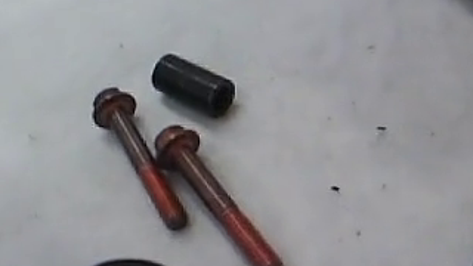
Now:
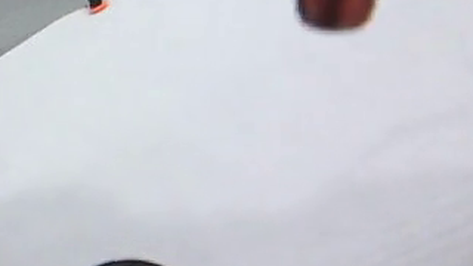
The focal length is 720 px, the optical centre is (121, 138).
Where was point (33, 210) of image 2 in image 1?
out of view
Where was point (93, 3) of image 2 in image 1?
out of view
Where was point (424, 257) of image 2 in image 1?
[51, 108]
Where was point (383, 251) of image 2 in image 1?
[16, 111]
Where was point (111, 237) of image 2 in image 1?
out of view
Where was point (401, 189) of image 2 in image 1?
[28, 54]
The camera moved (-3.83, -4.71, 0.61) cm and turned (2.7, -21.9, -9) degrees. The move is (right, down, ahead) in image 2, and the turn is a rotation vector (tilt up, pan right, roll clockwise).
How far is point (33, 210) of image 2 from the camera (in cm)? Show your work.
In image 1: out of view, so can't triangulate
Depth ≈ 49.1 cm
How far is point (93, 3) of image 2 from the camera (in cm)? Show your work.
In image 1: out of view, so can't triangulate
Depth ≈ 66.1 cm
